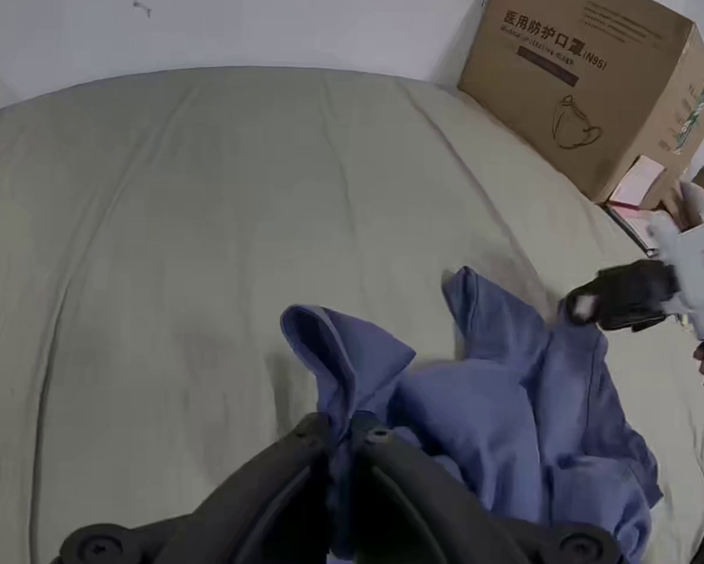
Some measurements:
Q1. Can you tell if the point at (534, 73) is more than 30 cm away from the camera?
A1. Yes

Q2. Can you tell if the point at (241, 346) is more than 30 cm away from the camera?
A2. No

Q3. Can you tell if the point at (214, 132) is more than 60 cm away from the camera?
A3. No

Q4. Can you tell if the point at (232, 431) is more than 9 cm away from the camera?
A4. Yes

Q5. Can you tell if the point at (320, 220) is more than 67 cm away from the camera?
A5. No

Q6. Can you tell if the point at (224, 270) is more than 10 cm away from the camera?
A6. Yes

